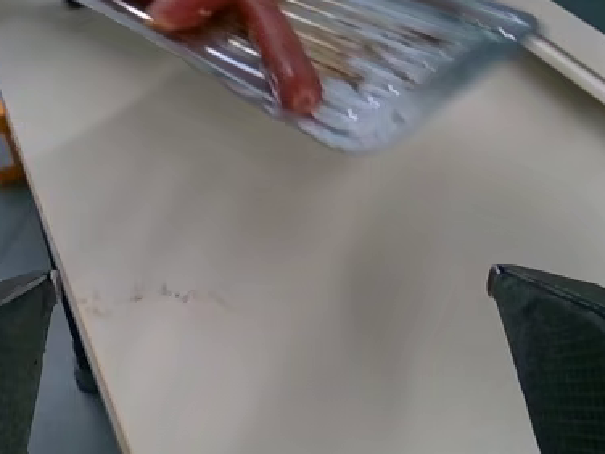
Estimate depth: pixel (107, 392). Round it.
From the viewpoint of this photo, pixel (107, 392) is 21 cm away.
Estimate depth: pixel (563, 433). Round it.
From the viewpoint of this photo, pixel (563, 433) is 8 cm away.
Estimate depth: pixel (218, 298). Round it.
From the viewpoint of this photo, pixel (218, 298) is 25 cm away.
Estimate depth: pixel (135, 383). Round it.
From the viewpoint of this photo, pixel (135, 383) is 21 cm away.
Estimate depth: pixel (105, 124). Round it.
From the viewpoint of this photo, pixel (105, 124) is 32 cm away.
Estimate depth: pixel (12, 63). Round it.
From the viewpoint of this photo, pixel (12, 63) is 36 cm away.
